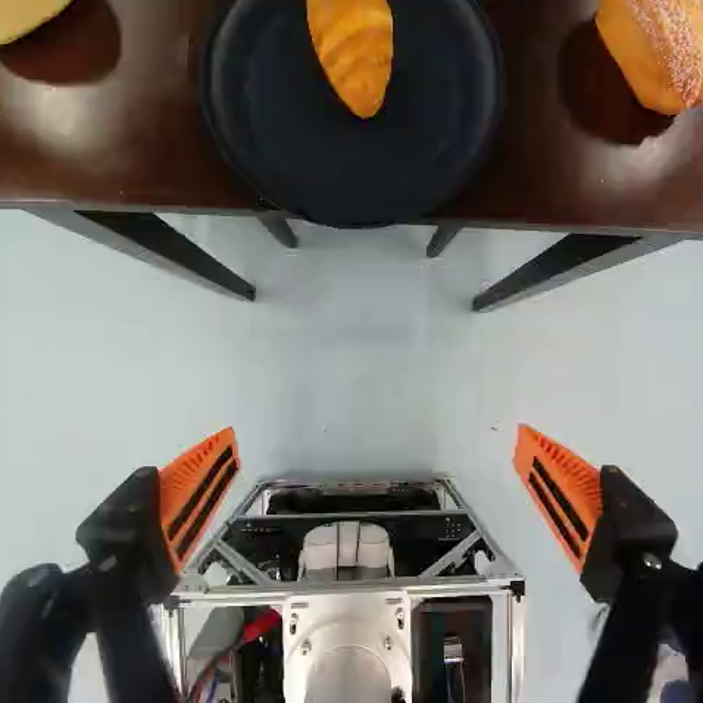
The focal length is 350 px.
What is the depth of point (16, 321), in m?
0.99
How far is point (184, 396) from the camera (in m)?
1.02
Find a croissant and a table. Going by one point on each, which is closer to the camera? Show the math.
Croissant: pixel (353, 58), depth ≈ 27.4 cm
Table: pixel (140, 153), depth ≈ 30.8 cm
Depths: 27.4 < 30.8
Answer: croissant
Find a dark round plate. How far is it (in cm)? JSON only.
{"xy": [347, 181], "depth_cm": 31.2}
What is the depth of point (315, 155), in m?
0.31
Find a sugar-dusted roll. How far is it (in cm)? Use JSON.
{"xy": [669, 47], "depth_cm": 27.2}
